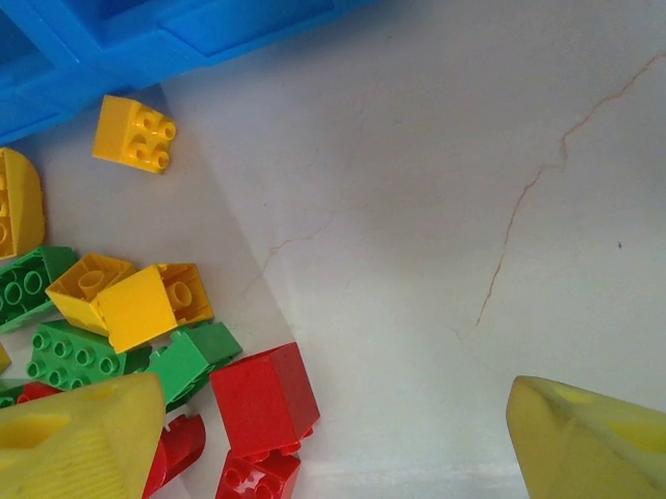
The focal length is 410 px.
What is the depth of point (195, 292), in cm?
21.3
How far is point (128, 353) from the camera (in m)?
0.211
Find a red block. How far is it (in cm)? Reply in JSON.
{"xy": [264, 395], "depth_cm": 17.2}
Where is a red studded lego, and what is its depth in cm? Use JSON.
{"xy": [181, 442], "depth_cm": 19.9}
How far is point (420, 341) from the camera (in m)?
0.186
